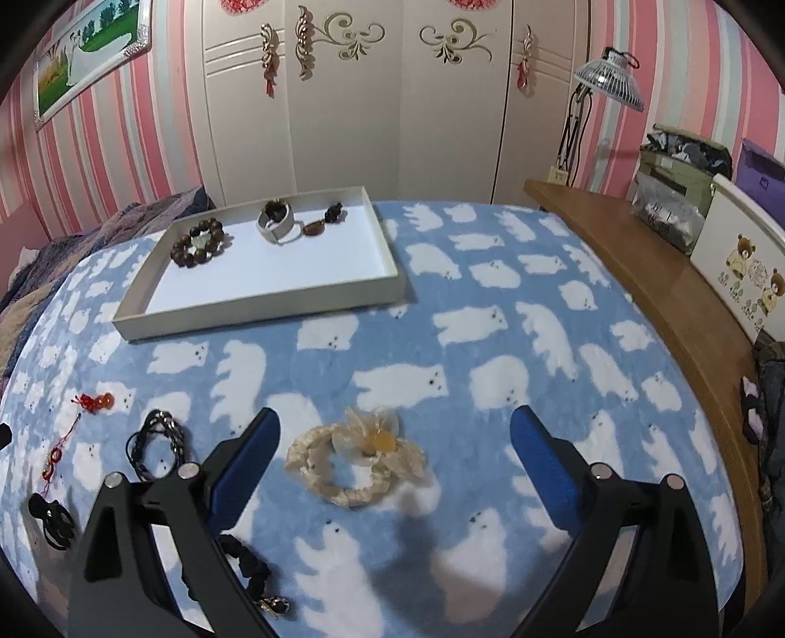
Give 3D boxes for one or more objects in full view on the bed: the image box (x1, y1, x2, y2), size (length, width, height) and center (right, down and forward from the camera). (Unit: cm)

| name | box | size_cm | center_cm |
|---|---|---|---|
| beige hair scrunchie | [285, 408, 425, 508] | [8.3, 5.9, 3.6] | [-2.5, 8.9, 17.7] |

